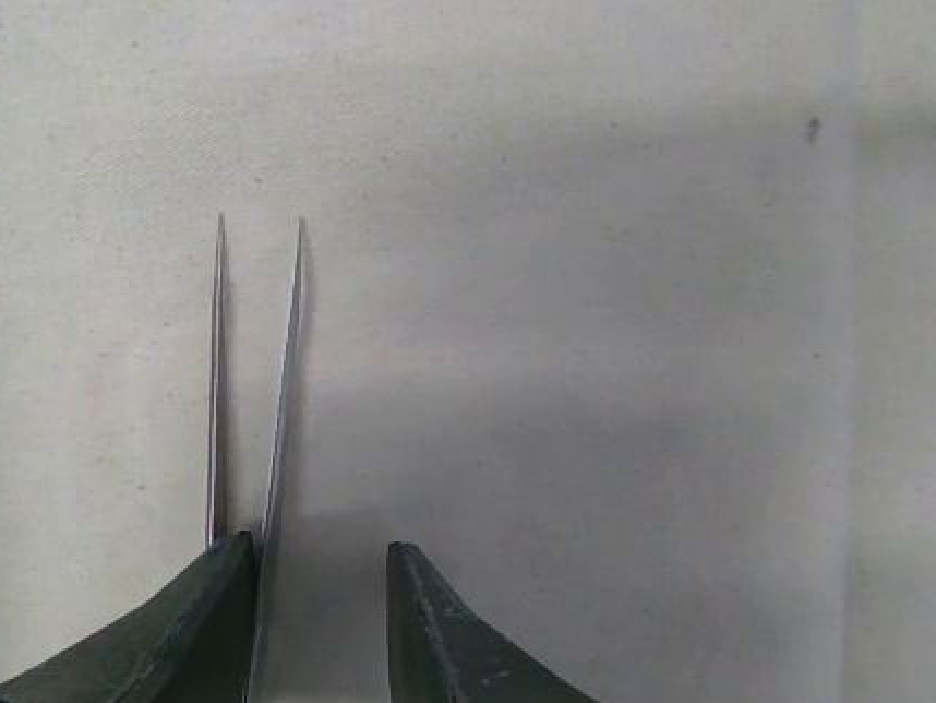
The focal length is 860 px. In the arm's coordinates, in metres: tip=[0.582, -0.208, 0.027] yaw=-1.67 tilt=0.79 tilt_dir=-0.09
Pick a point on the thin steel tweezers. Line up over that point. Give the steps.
Thin steel tweezers: pixel (217, 472)
Spot straight below the gripper: (319, 556)
Offset right in the picture ≈ -0.018 m
Offset up in the picture ≈ 0.015 m
Picture right, in the arm's axes = (cos(yaw), sin(yaw)) = (cos(-1.67), sin(-1.67)) = (-0.099, -0.995)
Picture up, in the arm's axes = (-sin(yaw), cos(yaw)) = (0.995, -0.099)
Move = offset right × picture right + offset up × picture up = -0.018 × (-0.099, -0.995) + 0.015 × (0.995, -0.099) = (0.017, 0.016) m
Goal = tip + move = (0.582, -0.208) + (0.017, 0.016) = (0.599, -0.192) m
Distance to move = √(0.017² + 0.016²) = 0.023 m
Lined up before the move (within 0.02 m)? 0.023 ≥ 0.02, so no
